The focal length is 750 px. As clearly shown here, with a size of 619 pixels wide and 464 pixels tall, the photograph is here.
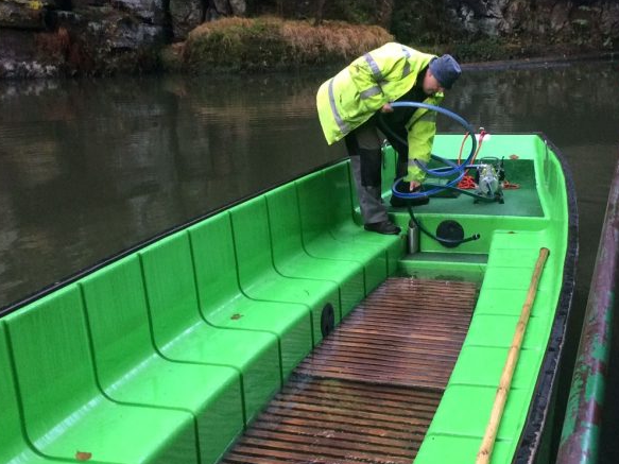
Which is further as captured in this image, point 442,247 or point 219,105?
point 219,105

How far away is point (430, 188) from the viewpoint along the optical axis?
5.63 metres

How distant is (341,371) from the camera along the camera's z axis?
3575mm

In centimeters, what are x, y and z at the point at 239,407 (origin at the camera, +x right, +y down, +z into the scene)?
(-28, 70, 304)

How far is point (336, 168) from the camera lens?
5115mm

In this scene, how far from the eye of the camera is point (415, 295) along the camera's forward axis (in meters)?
4.49

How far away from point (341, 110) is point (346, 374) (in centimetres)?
182

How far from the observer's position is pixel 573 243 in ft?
12.8

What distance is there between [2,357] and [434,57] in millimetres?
3294

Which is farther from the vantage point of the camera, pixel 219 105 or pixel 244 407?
pixel 219 105

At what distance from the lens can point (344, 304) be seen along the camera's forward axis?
414 centimetres

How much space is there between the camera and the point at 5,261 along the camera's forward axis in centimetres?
633

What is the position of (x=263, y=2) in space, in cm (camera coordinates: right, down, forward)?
(-145, -733, 2403)

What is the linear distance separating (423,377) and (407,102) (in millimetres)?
1903

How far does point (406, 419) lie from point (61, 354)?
1.38 m

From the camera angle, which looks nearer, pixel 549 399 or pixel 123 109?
pixel 549 399

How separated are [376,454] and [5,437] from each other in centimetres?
130

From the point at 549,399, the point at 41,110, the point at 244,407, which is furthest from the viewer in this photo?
the point at 41,110

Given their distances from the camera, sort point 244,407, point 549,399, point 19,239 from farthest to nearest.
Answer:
point 19,239 → point 244,407 → point 549,399

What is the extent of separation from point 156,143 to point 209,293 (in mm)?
8282

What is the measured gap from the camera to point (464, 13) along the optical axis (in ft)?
86.3

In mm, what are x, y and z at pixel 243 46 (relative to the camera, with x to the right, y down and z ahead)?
(-1820, -5173, 20995)

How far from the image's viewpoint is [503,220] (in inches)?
196
